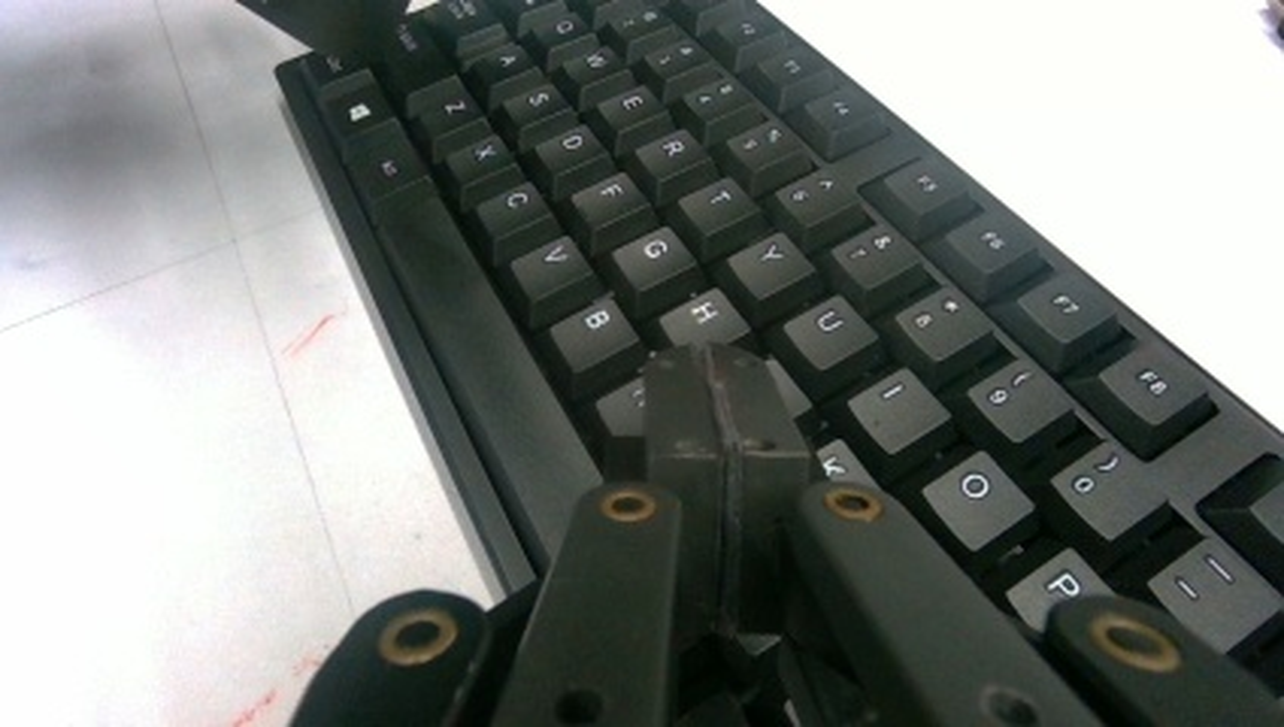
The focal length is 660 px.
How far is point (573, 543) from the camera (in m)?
0.063
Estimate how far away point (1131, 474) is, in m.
0.107
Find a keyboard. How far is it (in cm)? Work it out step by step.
Pixel: (625, 186)
Endpoints: (352, 257), (1210, 375)
Span in pixels = √((1210 - 352)² + (375 - 257)²) = 866 px
Real span ≈ 17.3 cm
Distance = focal length × real span / span in pixels = 660 × 17.3 / 866 = 13.2 cm
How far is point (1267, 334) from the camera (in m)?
0.146
